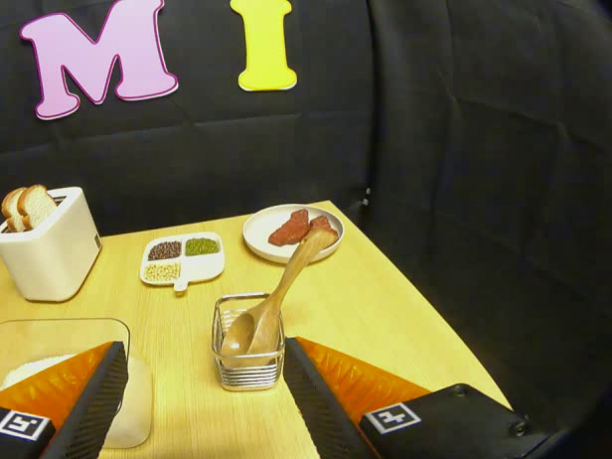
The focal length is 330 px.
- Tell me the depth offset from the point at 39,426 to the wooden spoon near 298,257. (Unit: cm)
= 29.7
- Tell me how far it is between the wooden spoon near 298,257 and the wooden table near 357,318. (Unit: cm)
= 18.7
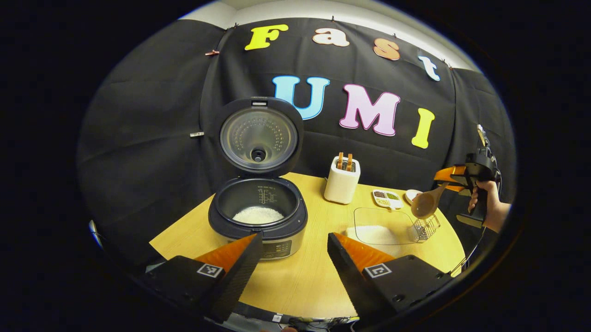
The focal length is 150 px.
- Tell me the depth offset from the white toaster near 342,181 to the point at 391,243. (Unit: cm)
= -19.9
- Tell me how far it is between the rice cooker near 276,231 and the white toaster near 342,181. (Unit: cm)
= 37.2
